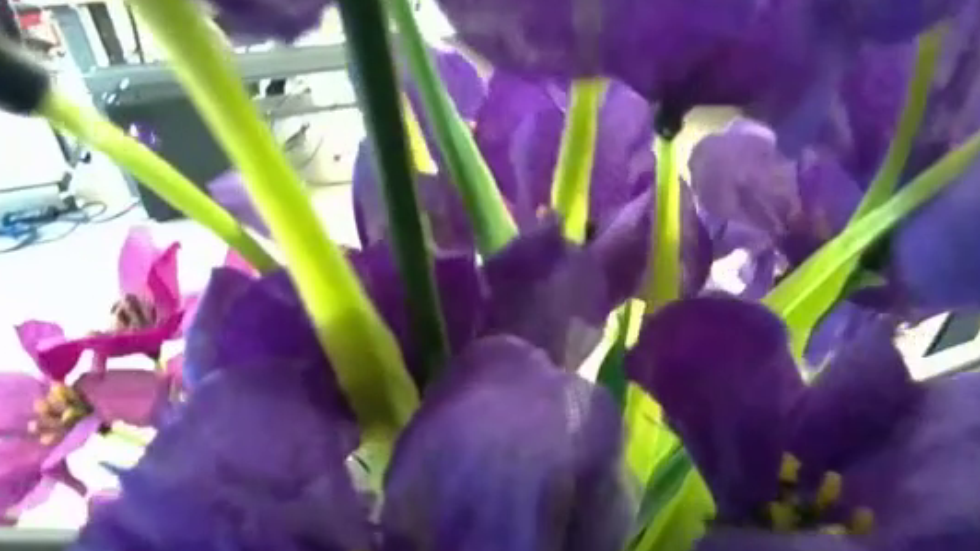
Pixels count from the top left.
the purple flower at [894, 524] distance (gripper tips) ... 0.058 metres
